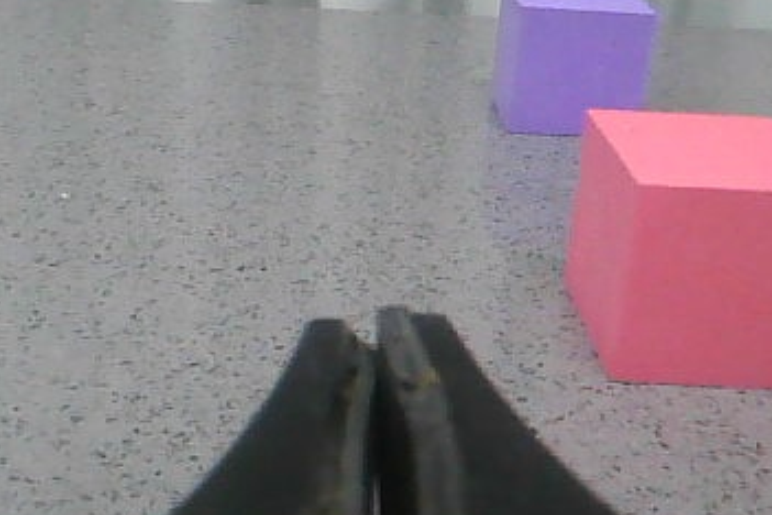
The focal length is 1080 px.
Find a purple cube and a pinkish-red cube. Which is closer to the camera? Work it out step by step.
Purple cube: at (572, 38), depth ≈ 48.0 cm
Pinkish-red cube: at (713, 223), depth ≈ 28.6 cm
Depths: 28.6 < 48.0
Closer to the camera: pinkish-red cube
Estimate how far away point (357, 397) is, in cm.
10.5
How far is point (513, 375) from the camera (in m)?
0.30
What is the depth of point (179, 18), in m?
0.65
